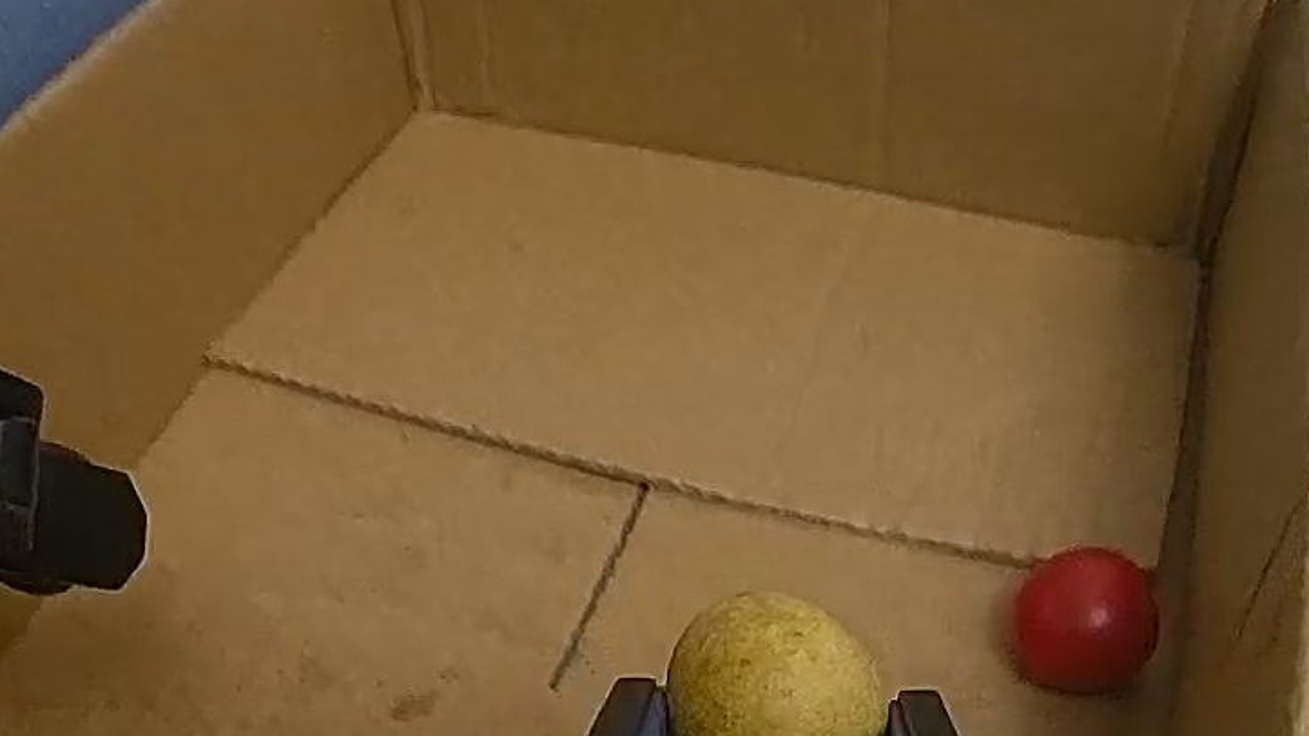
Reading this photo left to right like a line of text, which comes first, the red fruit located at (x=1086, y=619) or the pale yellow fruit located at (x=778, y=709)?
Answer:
the pale yellow fruit
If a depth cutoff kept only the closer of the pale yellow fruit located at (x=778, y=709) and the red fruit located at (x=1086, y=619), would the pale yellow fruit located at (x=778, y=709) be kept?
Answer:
yes
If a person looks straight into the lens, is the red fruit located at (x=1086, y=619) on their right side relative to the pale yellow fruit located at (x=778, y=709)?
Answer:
no
